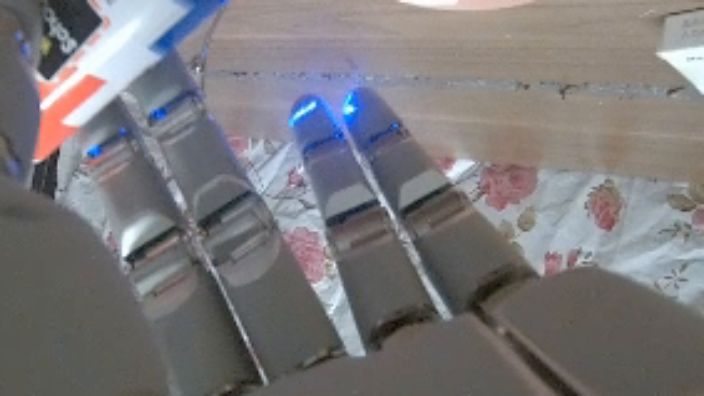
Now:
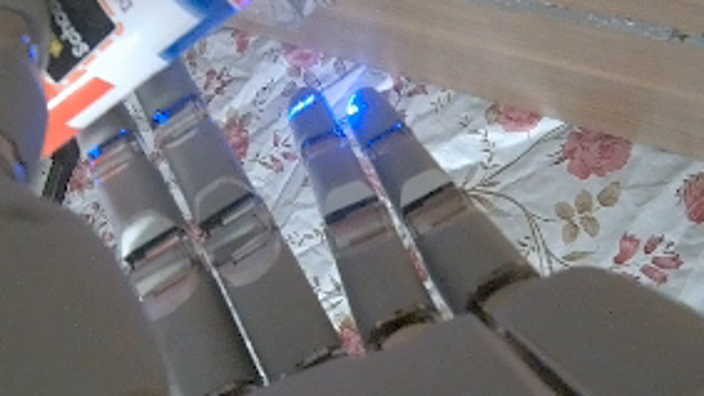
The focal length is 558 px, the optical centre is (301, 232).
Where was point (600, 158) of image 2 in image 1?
[513, 187]
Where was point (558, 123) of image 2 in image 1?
[471, 163]
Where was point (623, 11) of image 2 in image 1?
[472, 73]
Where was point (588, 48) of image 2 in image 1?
[461, 104]
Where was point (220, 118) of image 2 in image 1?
hidden
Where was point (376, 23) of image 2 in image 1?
[284, 109]
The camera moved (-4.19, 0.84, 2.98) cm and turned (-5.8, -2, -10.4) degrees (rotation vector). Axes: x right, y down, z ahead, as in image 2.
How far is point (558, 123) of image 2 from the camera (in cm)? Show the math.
Same point in image 1: (471, 163)
Lens distortion: small, but non-square pixels can throw off triangulation
Estimated depth ≈ 58.8 cm
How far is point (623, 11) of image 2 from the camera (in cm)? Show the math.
Same point in image 1: (472, 73)
Lens distortion: small, but non-square pixels can throw off triangulation
Estimated depth ≈ 31.6 cm
